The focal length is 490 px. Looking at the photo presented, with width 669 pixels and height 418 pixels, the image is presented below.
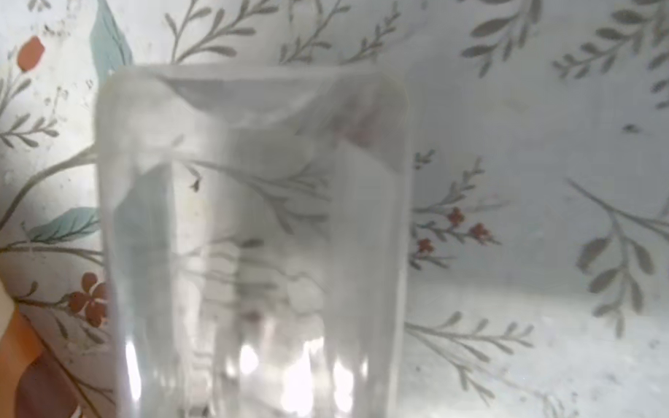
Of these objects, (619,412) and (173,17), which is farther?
(619,412)

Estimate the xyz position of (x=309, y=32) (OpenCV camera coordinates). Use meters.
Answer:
(-0.007, -0.042, 0.122)

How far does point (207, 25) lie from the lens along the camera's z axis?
0.398 ft

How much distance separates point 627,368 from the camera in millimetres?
139

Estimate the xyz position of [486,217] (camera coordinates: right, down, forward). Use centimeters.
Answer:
(3.7, 0.2, 13.1)

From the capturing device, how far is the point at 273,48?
4.83 inches

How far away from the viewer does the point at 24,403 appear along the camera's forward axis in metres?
0.108

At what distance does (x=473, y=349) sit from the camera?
0.455 feet

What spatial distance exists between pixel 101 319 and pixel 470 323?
0.105 m

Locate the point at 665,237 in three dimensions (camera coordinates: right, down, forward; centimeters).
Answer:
(7.7, 0.6, 13.1)

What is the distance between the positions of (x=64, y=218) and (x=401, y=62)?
10.2cm

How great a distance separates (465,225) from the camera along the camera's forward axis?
5.18 inches

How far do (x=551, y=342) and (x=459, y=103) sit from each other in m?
0.063

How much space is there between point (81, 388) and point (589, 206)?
150mm

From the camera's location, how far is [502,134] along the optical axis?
126 mm

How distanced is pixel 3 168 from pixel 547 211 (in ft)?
0.488

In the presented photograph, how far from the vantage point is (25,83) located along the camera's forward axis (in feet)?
0.411

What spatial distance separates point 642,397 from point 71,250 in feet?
0.519

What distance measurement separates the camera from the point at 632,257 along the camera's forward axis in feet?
0.434
